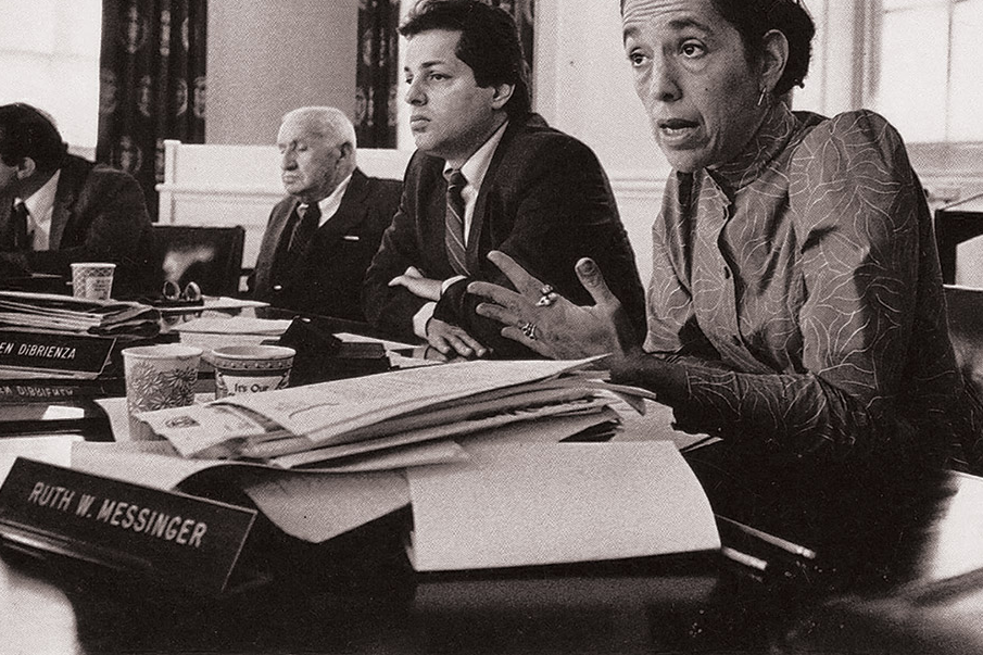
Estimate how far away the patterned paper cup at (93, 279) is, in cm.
218.4
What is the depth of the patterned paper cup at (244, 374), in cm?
109.9
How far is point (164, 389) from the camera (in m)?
1.07
